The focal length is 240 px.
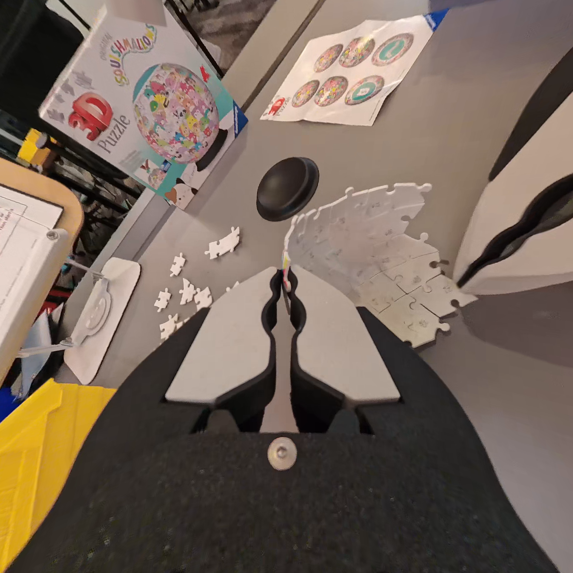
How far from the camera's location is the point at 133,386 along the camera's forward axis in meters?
0.066

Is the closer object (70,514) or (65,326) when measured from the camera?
(70,514)

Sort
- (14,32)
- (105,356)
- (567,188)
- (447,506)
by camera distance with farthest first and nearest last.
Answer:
(14,32) > (105,356) > (567,188) > (447,506)

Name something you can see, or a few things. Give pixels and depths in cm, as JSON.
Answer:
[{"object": "partly built puzzle shell", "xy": [366, 248], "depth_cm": 18.6}, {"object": "instruction sheet", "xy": [347, 71], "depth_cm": 31.2}, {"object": "grey table", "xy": [434, 155], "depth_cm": 21.7}, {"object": "black round stand", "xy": [286, 189], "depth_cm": 28.6}, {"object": "puzzle box", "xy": [139, 102], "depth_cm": 31.6}]

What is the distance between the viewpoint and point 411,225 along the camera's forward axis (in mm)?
208

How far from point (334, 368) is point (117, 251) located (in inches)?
23.91

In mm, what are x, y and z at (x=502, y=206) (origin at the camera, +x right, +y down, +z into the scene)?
(104, -38, 116)

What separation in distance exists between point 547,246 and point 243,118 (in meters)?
0.440

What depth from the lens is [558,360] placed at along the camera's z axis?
0.455 feet

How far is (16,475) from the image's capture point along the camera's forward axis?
32.2 cm

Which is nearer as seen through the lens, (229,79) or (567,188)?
(567,188)

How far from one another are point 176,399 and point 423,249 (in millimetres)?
183

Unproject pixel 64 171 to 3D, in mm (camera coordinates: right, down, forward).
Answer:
(-2007, -1041, 2169)

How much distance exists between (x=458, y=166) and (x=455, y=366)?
0.163 meters

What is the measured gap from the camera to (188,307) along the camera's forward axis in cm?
33.5

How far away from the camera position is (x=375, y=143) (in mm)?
255

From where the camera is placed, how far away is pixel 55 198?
1.109 ft

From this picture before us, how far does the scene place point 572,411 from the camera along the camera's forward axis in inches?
5.12
